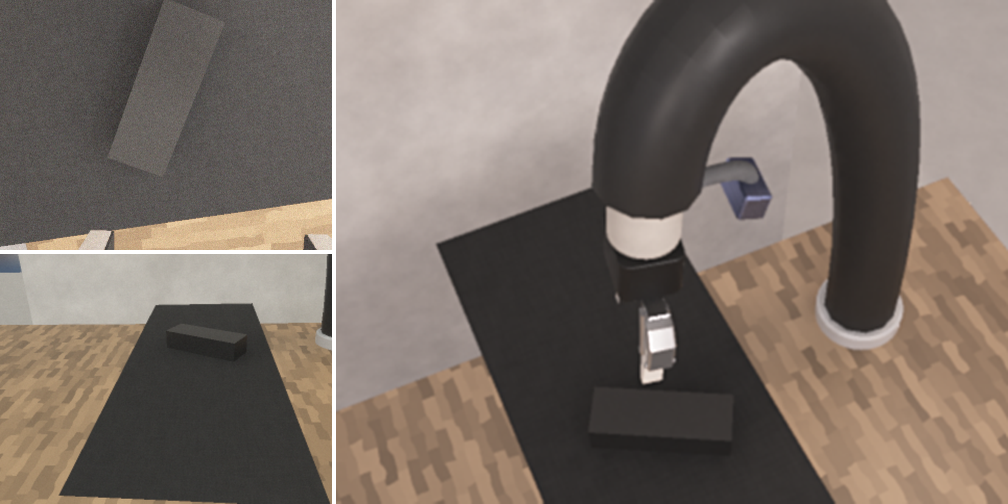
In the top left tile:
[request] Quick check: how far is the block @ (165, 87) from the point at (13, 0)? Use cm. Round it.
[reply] Roughly 14 cm.
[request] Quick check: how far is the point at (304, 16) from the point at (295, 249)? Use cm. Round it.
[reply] Roughly 23 cm.
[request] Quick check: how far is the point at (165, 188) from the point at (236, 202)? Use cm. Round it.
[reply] Roughly 7 cm.
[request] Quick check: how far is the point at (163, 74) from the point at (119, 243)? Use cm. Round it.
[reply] Roughly 18 cm.
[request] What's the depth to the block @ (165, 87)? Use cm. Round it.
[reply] That's 31 cm.
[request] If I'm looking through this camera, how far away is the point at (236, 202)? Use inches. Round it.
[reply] I'd estimate 15 in.
